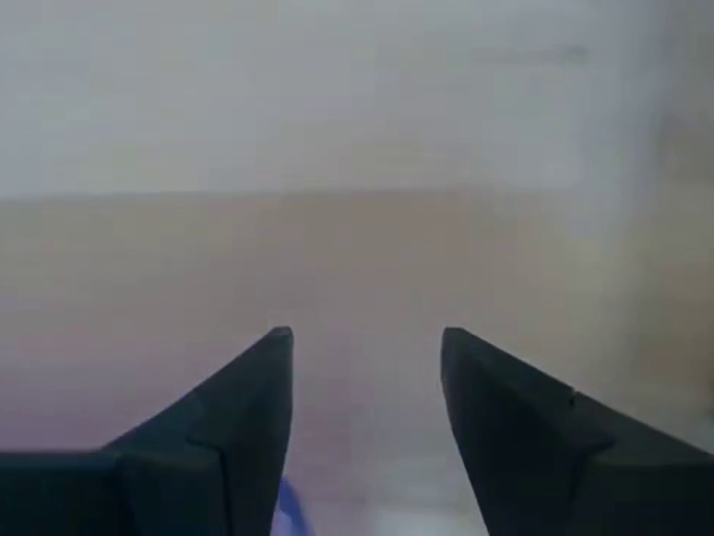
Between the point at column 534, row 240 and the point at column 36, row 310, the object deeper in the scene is the point at column 36, row 310.
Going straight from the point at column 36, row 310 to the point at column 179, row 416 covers 118 mm.
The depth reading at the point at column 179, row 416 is 64 mm.
